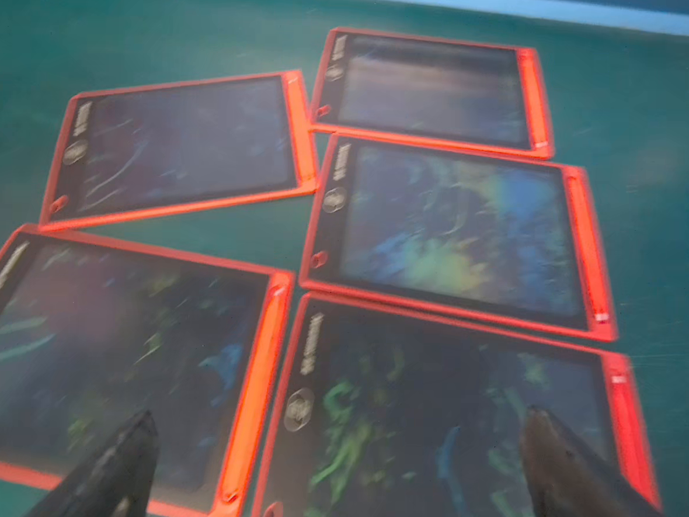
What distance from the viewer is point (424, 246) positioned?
32.7 cm

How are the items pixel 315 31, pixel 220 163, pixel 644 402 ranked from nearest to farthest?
pixel 644 402 < pixel 220 163 < pixel 315 31

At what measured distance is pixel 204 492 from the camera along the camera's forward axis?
9.62 inches

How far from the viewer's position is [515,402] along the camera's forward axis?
279mm

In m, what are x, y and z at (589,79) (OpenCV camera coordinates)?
(0.274, -0.189, 0.435)

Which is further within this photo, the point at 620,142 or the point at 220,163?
the point at 620,142

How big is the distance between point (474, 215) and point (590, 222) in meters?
0.101

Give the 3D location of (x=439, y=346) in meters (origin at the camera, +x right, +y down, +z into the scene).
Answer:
(0.067, 0.057, 0.291)

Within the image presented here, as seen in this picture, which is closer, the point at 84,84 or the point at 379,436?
the point at 379,436

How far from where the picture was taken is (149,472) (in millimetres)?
99

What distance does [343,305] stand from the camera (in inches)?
11.82

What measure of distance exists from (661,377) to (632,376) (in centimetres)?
2.1

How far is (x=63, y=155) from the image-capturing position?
1.144ft

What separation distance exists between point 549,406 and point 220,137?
1.109 feet

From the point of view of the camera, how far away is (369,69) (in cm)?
42.3

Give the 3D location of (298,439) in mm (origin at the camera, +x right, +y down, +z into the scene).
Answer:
(-29, 105, 260)

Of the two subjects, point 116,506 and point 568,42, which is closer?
point 116,506

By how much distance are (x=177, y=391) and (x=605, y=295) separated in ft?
1.057

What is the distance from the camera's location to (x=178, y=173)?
348 millimetres

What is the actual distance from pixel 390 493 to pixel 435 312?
0.114m

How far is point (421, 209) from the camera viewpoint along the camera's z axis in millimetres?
343

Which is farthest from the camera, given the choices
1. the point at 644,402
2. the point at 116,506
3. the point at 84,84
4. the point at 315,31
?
the point at 315,31

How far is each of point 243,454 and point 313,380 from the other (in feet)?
0.194
